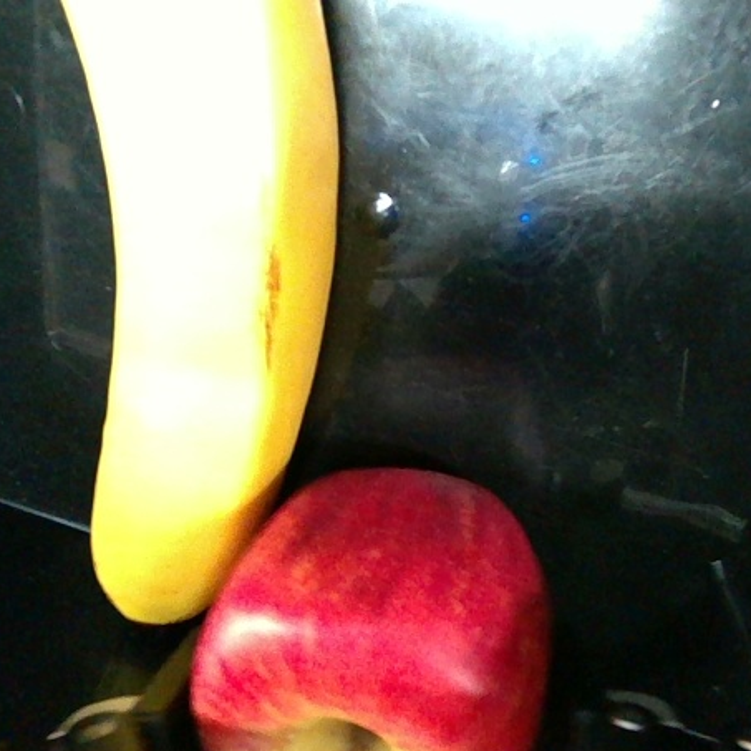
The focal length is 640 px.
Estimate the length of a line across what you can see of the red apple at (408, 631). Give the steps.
Real span: about 5.8 cm
Opposite edges: (201, 631), (549, 631)
Span in the image = 549 - 201 = 348 px
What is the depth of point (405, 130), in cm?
12.5
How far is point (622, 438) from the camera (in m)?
0.146
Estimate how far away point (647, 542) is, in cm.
15.6
